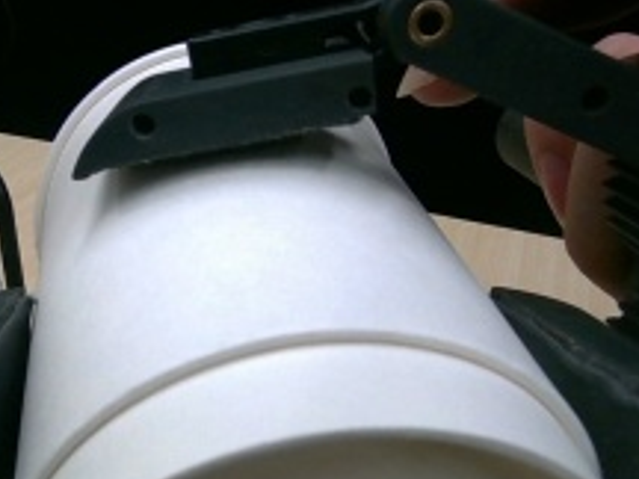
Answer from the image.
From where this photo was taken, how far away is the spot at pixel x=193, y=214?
It's roughly 7.6 cm from the lens.
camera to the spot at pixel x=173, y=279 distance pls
Looks like 6.6 cm.
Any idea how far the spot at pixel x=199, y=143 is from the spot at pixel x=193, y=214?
Around 1.2 cm.
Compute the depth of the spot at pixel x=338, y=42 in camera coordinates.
Its depth is about 10.8 cm.
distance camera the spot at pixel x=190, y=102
Close to 8.1 cm.
